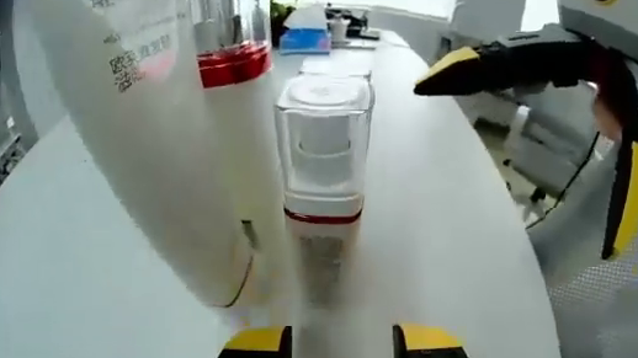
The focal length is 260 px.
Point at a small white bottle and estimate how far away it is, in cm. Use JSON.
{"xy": [324, 110], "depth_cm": 6.3}
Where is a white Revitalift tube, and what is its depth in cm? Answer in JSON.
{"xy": [157, 161], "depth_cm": 5.6}
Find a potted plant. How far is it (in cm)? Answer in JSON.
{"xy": [280, 10], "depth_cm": 64.6}
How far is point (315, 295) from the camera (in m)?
0.139
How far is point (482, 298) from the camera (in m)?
0.154
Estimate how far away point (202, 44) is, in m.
0.072
